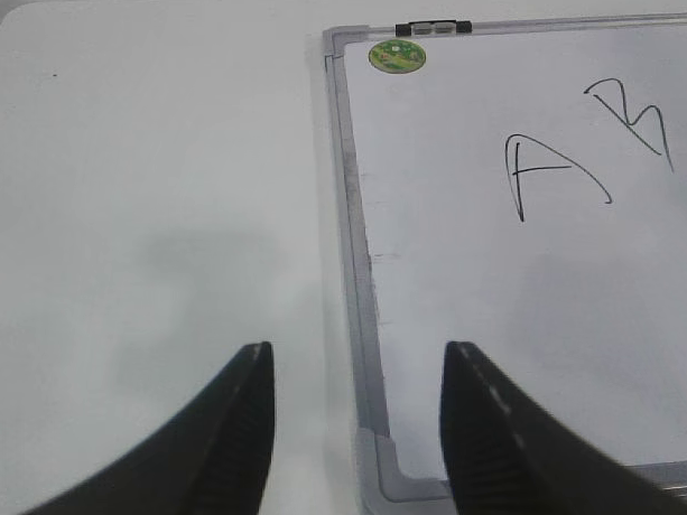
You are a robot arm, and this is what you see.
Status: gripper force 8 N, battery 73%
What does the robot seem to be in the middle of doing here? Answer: Writing or wiping on a whiteboard
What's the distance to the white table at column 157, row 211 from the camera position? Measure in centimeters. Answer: 41.5 cm
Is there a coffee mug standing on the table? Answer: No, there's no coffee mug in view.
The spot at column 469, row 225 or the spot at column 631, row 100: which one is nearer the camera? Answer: the spot at column 469, row 225
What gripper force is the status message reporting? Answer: 8 N
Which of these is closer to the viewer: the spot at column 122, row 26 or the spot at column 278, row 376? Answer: the spot at column 278, row 376
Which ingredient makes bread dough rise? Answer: Yeast
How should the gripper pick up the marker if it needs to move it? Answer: Close the fingers gently across the middle of its barrel and lift it straight up.
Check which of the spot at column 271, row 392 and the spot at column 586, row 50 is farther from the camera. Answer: the spot at column 586, row 50
